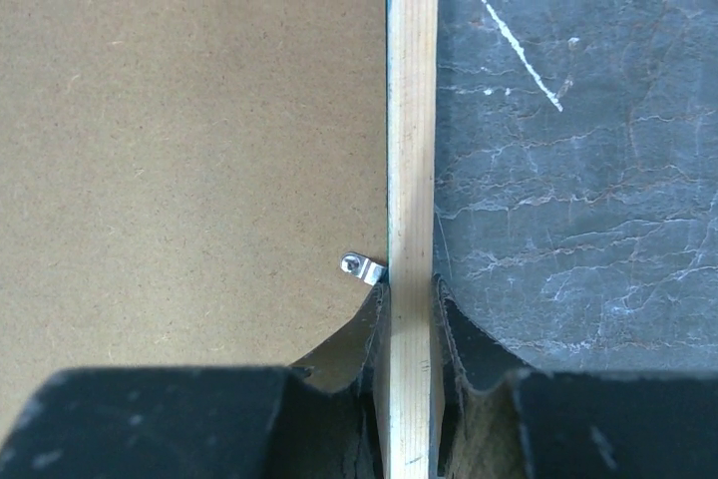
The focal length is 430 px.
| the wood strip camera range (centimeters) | 16.2 |
